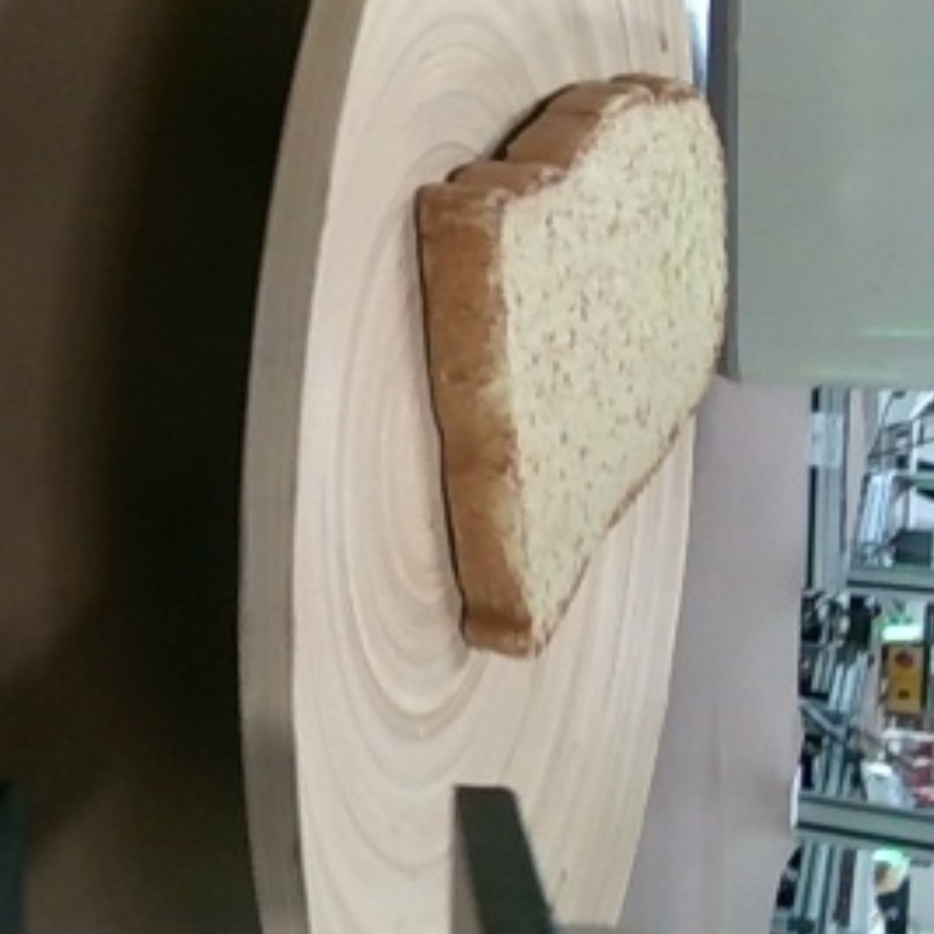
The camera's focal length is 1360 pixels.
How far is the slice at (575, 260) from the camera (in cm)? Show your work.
True span ≈ 11.6 cm
Endpoints: (562, 93), (598, 547)
Apparent span = √((598 - 562)² + (547 - 93)²) = 455 px
Distance = focal length · true span / apparent span = 1360 · 11.6 / 455 = 34.7 cm
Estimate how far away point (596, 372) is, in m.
0.341
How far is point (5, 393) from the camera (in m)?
0.186
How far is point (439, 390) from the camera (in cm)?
30.1
